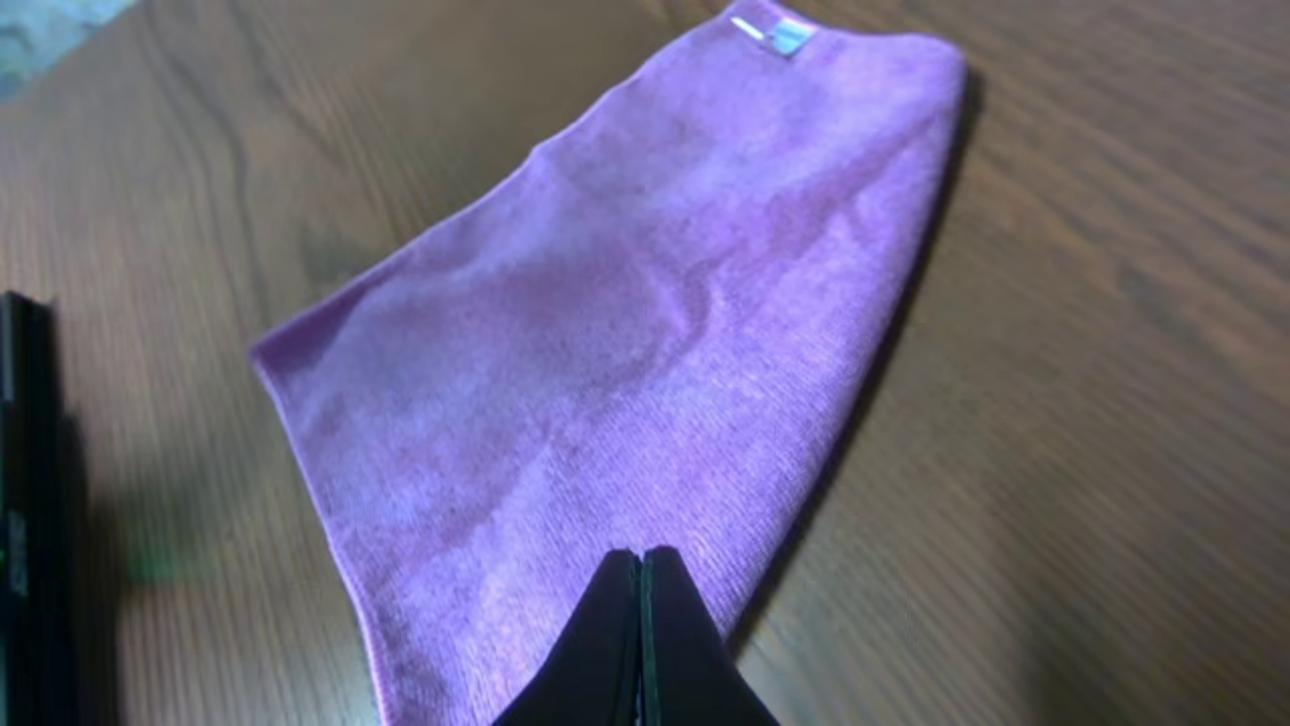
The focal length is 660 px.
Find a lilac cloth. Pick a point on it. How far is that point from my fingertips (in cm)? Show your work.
Where the fingertips would meet: at (637, 600), depth ≈ 9.5 cm
Lilac cloth: at (561, 392), depth ≈ 24.1 cm
Ahead = object depth - fingertip depth = 24.1 - 9.5 = 14.6 cm
Right of the fingertips ≈ -2.8 cm
Down from the fingertips ≈ -2.3 cm
Straight-line distance = √(ahead² + right² + down²) = √(14.6² + (-2.8)² + (-2.3)²) = 15.0 cm
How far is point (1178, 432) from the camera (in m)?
0.18
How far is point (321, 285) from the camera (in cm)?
33.0
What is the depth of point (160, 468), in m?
0.31
